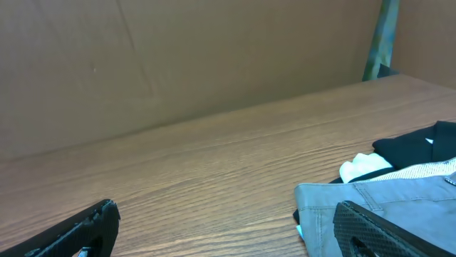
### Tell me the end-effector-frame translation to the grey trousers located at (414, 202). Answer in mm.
Move the gripper 207 millimeters right, 109 millimeters down and 125 millimeters forward.

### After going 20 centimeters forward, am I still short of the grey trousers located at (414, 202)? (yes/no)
no

